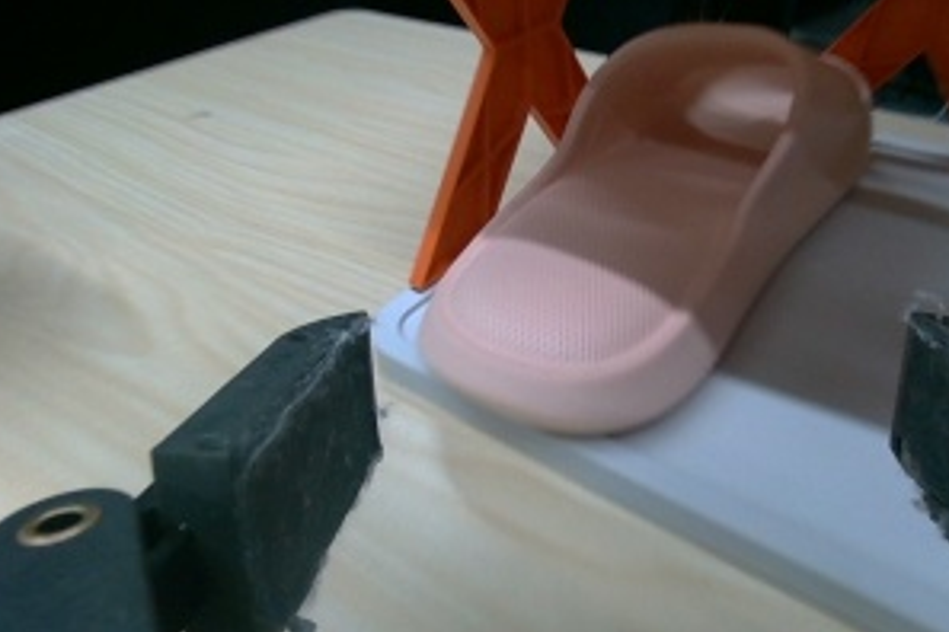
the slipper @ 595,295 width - 0.093 metres
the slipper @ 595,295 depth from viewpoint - 0.203 metres
